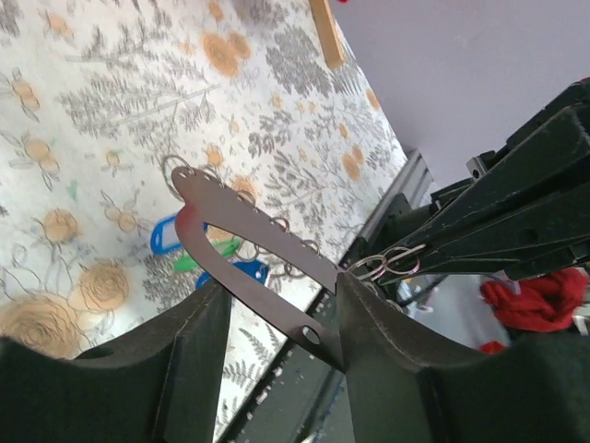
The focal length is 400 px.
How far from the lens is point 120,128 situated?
259 millimetres

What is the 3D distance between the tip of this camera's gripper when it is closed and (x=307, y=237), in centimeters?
23.9

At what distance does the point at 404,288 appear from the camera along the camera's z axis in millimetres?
509

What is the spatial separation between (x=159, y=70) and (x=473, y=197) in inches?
9.67

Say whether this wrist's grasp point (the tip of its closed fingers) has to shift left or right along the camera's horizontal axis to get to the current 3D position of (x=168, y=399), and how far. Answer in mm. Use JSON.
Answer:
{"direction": "left", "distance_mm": 19}

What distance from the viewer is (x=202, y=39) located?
0.362 metres

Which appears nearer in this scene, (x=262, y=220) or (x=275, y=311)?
(x=275, y=311)

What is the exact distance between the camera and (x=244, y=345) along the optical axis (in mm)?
281

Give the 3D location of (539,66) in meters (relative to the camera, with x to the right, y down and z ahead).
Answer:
(0.393, -0.248, 0.636)

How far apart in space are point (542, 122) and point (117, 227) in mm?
231

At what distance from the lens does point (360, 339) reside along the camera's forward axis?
0.100m

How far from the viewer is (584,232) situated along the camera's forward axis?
6.40 inches

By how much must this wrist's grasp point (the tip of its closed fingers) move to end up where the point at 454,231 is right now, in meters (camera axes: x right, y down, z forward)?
(0.084, -0.015, 0.051)

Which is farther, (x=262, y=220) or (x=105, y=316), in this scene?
(x=105, y=316)

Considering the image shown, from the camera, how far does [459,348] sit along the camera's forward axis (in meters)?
0.075

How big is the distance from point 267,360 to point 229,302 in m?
0.166

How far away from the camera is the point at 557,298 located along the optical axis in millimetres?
816

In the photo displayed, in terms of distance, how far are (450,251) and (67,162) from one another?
21.4cm

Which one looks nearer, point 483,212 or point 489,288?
point 483,212

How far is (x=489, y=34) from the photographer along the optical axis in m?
0.639

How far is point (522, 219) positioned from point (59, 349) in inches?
8.92

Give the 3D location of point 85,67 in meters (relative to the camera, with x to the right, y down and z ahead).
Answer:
(-0.136, -0.099, 0.254)

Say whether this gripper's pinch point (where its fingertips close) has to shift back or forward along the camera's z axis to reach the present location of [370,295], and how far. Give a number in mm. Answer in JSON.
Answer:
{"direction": "back", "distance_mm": 34}

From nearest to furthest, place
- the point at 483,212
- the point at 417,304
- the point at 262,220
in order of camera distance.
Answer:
1. the point at 262,220
2. the point at 483,212
3. the point at 417,304

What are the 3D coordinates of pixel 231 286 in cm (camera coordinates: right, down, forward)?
(-2.2, 2.2, 13.6)

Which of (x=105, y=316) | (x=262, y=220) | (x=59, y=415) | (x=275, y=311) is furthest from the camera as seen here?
(x=105, y=316)

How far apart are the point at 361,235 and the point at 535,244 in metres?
0.295
